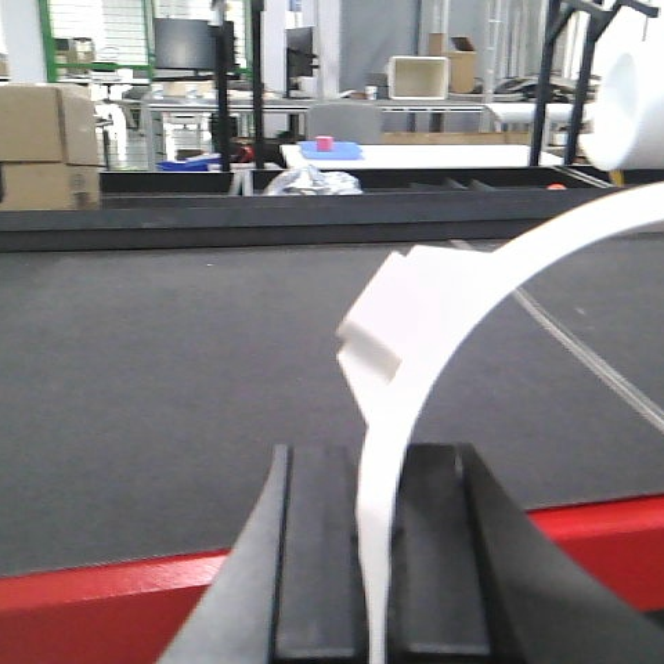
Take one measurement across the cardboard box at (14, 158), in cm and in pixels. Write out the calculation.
Physical span ≈ 21.2 cm
Endpoints: (13, 85), (15, 208)
Span in the image = √((15 - 13)² + (208 - 85)²) = 123 px
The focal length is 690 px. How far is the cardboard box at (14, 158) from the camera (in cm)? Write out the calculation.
Depth = focal length · physical span / span in the image = 690 · 21.2 / 123 = 118.9 cm
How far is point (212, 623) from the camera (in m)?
0.07
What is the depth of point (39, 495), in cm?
58.5
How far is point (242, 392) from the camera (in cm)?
76.3
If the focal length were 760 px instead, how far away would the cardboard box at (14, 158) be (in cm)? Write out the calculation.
Depth = focal length · physical span / span in the image = 760 · 21.2 / 123 = 131.0 cm
